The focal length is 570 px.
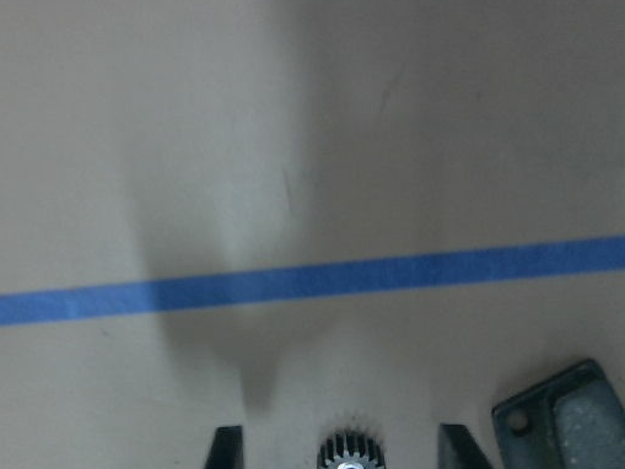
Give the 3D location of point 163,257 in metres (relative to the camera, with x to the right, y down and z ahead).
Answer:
(-0.044, 0.007, 0.166)

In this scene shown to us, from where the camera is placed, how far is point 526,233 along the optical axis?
0.16 metres

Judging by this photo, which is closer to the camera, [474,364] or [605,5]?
[605,5]

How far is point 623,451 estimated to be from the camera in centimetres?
16.6

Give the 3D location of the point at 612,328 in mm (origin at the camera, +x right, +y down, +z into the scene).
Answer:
(88, 28, 169)

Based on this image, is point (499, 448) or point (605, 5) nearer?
point (605, 5)

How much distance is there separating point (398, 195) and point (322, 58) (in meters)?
0.04

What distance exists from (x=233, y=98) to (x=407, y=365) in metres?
0.09

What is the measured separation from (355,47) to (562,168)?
6.6 cm

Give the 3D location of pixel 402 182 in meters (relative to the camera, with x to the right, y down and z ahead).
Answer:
(0.025, -0.015, 0.161)

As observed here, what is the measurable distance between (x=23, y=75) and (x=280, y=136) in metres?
0.07

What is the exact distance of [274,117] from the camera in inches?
6.19

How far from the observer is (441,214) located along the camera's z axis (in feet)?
0.53

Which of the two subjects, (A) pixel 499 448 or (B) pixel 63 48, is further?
(A) pixel 499 448

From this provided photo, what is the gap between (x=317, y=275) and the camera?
167 mm

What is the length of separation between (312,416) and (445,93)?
10.3 centimetres

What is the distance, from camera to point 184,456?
180 mm

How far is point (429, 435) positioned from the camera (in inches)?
6.97

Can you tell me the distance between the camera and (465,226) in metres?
0.16

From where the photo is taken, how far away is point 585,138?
0.516ft

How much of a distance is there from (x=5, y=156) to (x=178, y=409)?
9.1 centimetres
